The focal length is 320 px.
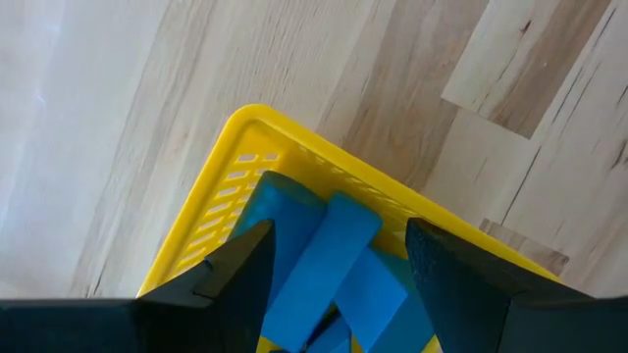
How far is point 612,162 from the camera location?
139mm

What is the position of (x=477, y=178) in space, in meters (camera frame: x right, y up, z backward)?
(0.074, 0.000, -0.145)

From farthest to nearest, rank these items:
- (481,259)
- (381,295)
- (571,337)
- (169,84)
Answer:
(169,84) → (381,295) → (481,259) → (571,337)

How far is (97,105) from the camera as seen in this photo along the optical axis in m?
0.156

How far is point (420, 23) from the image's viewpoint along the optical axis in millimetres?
137

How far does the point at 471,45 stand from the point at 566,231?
0.314 feet

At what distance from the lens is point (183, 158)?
0.156 metres

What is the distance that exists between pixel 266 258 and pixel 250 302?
0.016 m

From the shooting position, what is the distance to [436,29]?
137 millimetres

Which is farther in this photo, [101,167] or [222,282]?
[101,167]

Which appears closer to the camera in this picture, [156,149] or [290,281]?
[290,281]

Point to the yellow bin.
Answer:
(211, 199)

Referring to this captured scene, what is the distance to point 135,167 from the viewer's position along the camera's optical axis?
6.27 inches

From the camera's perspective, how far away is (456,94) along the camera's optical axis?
5.53 inches

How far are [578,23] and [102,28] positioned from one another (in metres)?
0.213

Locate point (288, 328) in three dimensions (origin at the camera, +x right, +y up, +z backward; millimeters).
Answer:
(-12, -65, -137)

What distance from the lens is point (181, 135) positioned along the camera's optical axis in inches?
6.09
